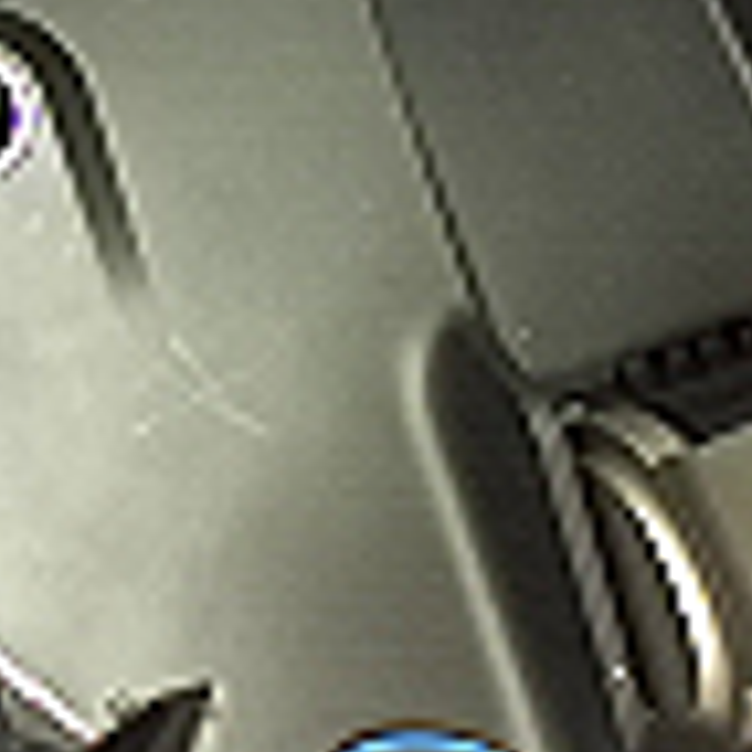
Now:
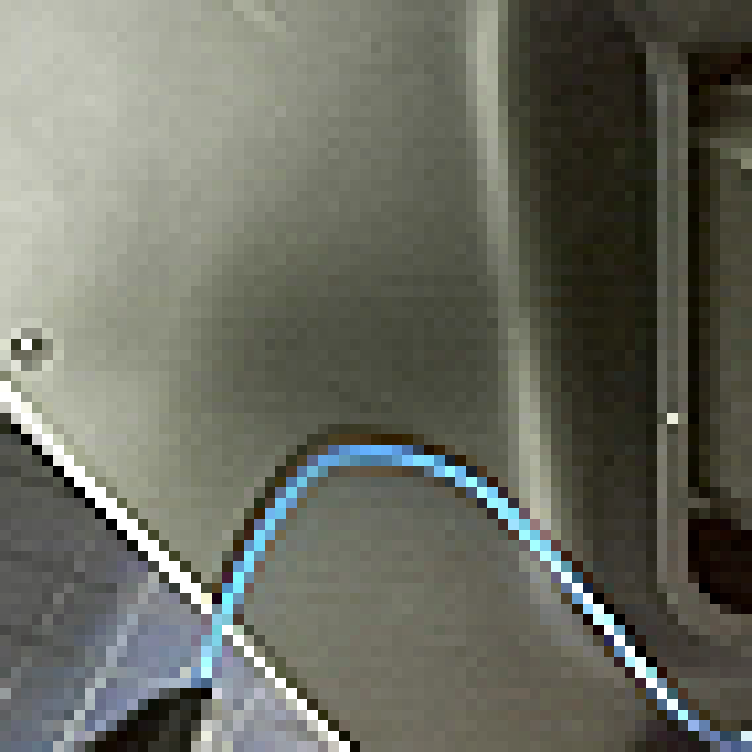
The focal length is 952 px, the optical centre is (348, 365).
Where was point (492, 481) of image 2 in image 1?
[493, 745]
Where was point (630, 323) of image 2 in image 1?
[569, 603]
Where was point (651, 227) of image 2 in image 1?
[564, 532]
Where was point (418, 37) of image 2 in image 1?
[369, 415]
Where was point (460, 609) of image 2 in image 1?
out of view
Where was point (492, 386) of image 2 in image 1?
[479, 666]
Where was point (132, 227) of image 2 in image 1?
[182, 598]
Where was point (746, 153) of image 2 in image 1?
[613, 474]
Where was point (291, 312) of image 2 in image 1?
[311, 638]
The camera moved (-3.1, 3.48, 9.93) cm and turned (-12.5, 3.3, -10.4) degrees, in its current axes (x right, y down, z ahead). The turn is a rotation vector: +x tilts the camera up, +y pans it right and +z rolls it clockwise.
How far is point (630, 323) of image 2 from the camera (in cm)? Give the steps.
Same point in image 1: (569, 603)
Lens distortion: small
With the camera's turn undone = (569, 603) rotated by (12.5, -3.3, 10.4) degrees = (480, 419)
Parallax in x = 480 − 630 = -150 px
Pixels from centre = 480 − 348 = 132 px
Depth = (focal length × move right − pixels from centre × move ahead) / parallax = (952 × (-3.1) − 132 × 9.93) / (-150) = (-2951.2 − 1310.76) / (-150) = -4261.96 / (-150) = 28.4 cm
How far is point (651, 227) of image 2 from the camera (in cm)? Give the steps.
Same point in image 1: (564, 532)
Lens distortion: small
With the camera's turn undone = (564, 532) rotated by (12.5, -3.3, 10.4) degrees = (490, 353)
Parallax in x = 490 − 651 = -161 px
Pixels from centre = 490 − 348 = 142 px
Depth = (focal length × move right − pixels from centre × move ahead) / parallax = (952 × (-3.1) − 142 × 9.93) / (-161) = (-2951.2 − 1410.06) / (-161) = -4361.26 / (-161) = 27.1 cm
